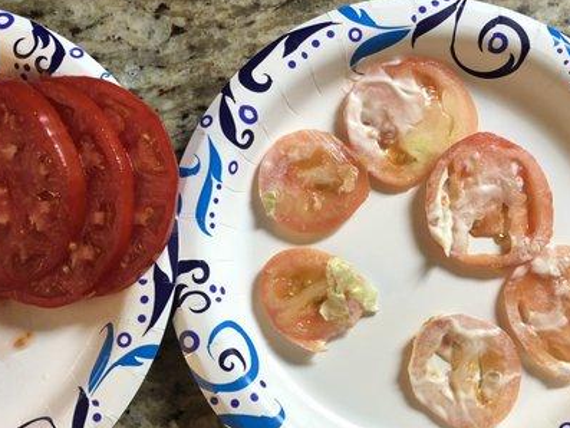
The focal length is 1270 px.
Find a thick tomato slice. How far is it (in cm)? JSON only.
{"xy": [99, 203], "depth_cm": 56.5}
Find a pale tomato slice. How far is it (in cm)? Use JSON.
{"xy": [569, 312], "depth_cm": 60.4}
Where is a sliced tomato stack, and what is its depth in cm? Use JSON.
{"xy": [40, 188], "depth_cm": 56.2}
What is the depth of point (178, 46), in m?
0.639
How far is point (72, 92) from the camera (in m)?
0.574
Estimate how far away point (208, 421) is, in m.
0.623
